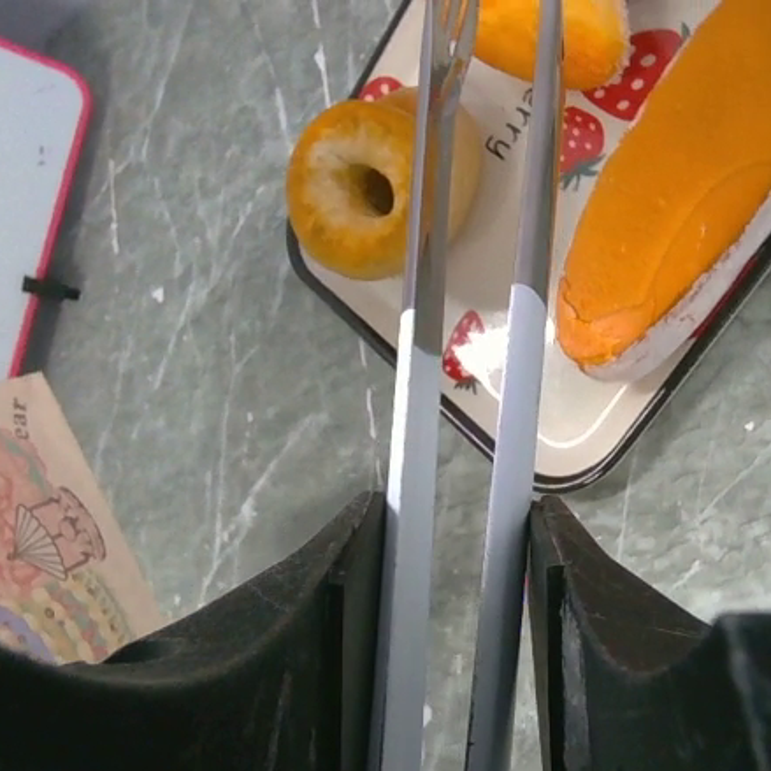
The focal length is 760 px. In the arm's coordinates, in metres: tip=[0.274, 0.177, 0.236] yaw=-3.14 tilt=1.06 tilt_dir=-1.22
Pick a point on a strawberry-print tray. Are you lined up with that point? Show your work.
Strawberry-print tray: at (598, 413)
Spot straight below the gripper: (740, 498)
Offset right in the picture ≈ -0.066 m
Offset up in the picture ≈ 0.041 m
Picture right, in the arm's axes = (cos(yaw), sin(yaw)) = (cos(-3.14), sin(-3.14)) = (-1.000, -0.002)
Picture up, in the arm's axes = (-sin(yaw), cos(yaw)) = (0.002, -1.000)
Move = offset right * picture right + offset up * picture up = -0.066 * (-1.000, -0.002) + 0.041 * (0.002, -1.000) = (0.066, -0.041) m
Goal = tip + move = (0.274, 0.177) + (0.066, -0.041) = (0.340, 0.136) m
Distance to move = sqrt(0.066^2 + (-0.041)^2) = 0.078 m
Lined up (within 0.02 m)? 0.078 >= 0.02, so no
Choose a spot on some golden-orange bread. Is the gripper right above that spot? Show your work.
Golden-orange bread: at (706, 171)
Spot straight below the gripper: (740, 498)
Offset right in the picture ≈ 0.003 m
Offset up in the picture ≈ 0.133 m
Picture right, in the arm's axes = (cos(yaw), sin(yaw)) = (cos(-3.14), sin(-3.14)) = (-1.000, -0.002)
Picture up, in the arm's axes = (-sin(yaw), cos(yaw)) = (0.002, -1.000)
Move = offset right * picture right + offset up * picture up = 0.003 * (-1.000, -0.002) + 0.133 * (0.002, -1.000) = (-0.003, -0.133) m
Goal = tip + move = (0.274, 0.177) + (-0.003, -0.133) = (0.271, 0.044) m
Distance to move = sqrt((-0.003)^2 + (-0.133)^2) = 0.133 m
Lined up (within 0.02 m)? 0.133 >= 0.02, so no
